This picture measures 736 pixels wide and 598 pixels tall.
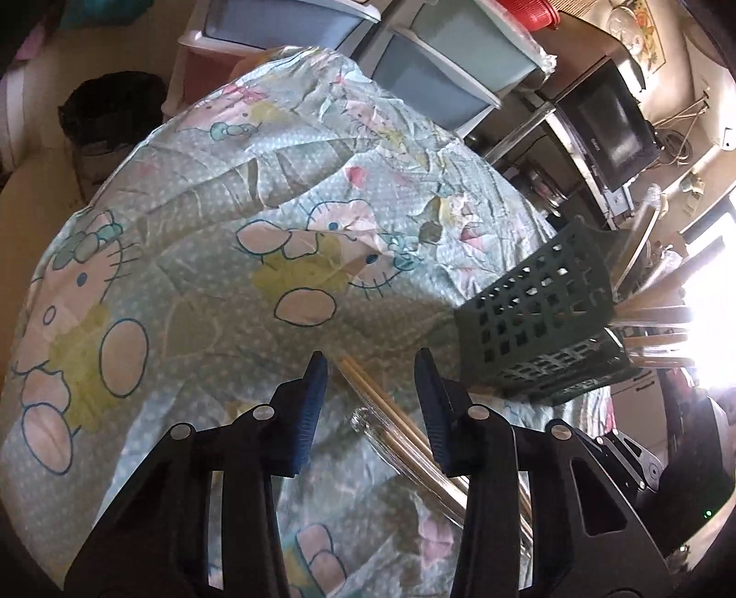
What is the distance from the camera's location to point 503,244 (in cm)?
33.6

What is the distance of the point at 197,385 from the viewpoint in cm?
10.0

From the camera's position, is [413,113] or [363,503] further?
[413,113]

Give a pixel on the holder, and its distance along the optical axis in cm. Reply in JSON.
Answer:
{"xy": [533, 313], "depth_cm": 15.4}

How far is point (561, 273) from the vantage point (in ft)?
0.471

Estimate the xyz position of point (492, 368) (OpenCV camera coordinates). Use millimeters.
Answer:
(82, 49, 168)

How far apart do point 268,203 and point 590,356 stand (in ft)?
0.762

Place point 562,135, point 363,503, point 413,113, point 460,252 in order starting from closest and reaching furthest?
point 363,503, point 460,252, point 413,113, point 562,135

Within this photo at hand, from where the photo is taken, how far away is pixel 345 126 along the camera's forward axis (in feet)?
0.860

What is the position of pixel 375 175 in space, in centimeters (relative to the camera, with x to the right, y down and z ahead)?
(0.8, -10.8, 24.3)

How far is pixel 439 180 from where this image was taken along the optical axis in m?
0.316

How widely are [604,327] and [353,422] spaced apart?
5.49 inches

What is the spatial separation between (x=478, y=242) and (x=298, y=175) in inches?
7.94

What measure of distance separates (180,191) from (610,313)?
24.4cm

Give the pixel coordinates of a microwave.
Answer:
(606,129)

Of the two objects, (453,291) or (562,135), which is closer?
(453,291)

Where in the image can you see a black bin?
[110,115]

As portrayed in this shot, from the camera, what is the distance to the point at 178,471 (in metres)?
0.050

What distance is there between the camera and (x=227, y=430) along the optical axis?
70 millimetres

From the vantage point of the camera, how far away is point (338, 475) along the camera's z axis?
10.8 cm
